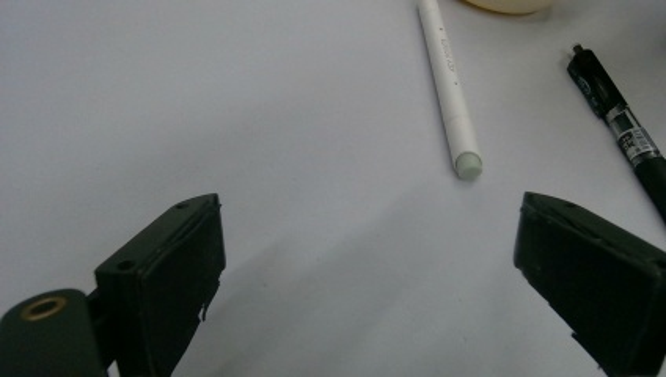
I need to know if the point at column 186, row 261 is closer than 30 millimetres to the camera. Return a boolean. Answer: False
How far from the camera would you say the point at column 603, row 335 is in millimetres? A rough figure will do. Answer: 68
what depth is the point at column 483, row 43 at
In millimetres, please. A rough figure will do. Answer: 219
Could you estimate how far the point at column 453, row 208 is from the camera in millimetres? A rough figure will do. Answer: 148
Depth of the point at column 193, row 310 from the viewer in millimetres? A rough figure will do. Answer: 72
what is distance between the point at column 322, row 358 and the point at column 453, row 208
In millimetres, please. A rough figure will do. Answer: 82
